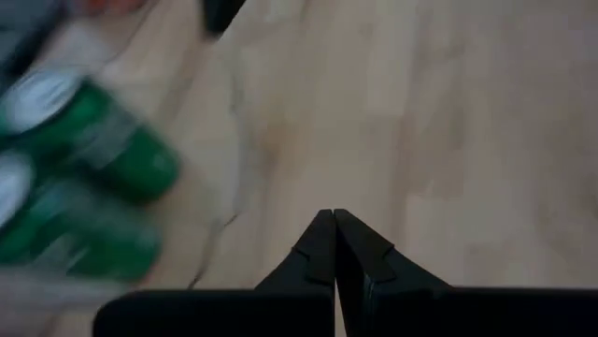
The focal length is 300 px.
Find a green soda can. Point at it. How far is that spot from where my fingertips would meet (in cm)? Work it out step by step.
Where the fingertips would meet: pixel (329, 224), depth ~ 11.0 cm
Green soda can: pixel (73, 234), depth ~ 19.2 cm
Ahead = object depth - fingertip depth = 19.2 - 11.0 = 8.2 cm
Right of the fingertips ~ -15.6 cm
Down from the fingertips ~ 2.1 cm
Total distance = sqrt(ahead**2 + right**2 + down**2) = sqrt(8.2**2 + (-15.6)**2 + 2.1**2) = 17.7 cm
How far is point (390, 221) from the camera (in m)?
0.24
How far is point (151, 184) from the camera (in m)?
0.28
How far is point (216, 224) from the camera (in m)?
0.27
